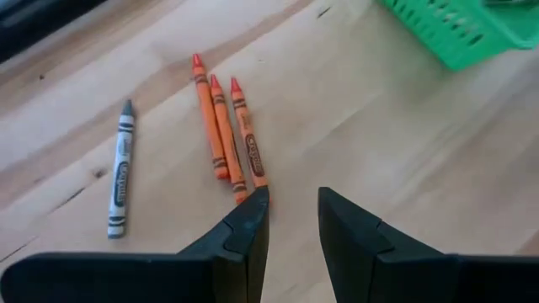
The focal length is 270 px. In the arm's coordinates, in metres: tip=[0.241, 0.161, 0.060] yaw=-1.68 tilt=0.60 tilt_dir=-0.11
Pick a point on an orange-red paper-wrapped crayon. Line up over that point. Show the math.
Orange-red paper-wrapped crayon: pixel (238, 99)
Spot straight below the gripper: (286, 210)
Error right in the picture ≈ -0.032 m
Error up in the picture ≈ 0.073 m
Picture right, in the arm's axes = (cos(yaw), sin(yaw)) = (cos(-1.68), sin(-1.68)) = (-0.109, -0.994)
Picture up, in the arm's axes = (-sin(yaw), cos(yaw)) = (0.994, -0.109)
Move = error right × picture right + error up × picture up = -0.032 × (-0.109, -0.994) + 0.073 × (0.994, -0.109) = (0.076, 0.024) m
Goal = tip + move = (0.241, 0.161) + (0.076, 0.024) = (0.317, 0.185) m
Length of the move = √(0.076² + 0.024²) = 0.080 m
Lined up before moving (within 0.02 m)? 0.080 ≥ 0.02, so no
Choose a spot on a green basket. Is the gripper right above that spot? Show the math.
Green basket: pixel (468, 30)
Spot straight below the gripper: (286, 210)
Error right in the picture ≈ 0.107 m
Error up in the picture ≈ 0.102 m
Picture right, in the arm's axes = (cos(yaw), sin(yaw)) = (cos(-1.68), sin(-1.68)) = (-0.109, -0.994)
Picture up, in the arm's axes = (-sin(yaw), cos(yaw)) = (0.994, -0.109)
Move = error right × picture right + error up × picture up = 0.107 × (-0.109, -0.994) + 0.102 × (0.994, -0.109) = (0.090, -0.117) m
Goal = tip + move = (0.241, 0.161) + (0.090, -0.117) = (0.331, 0.044) m
Length of the move = √(0.090² + (-0.117)²) = 0.148 m
Lined up (within 0.02 m)? 0.148 ≥ 0.02, so no
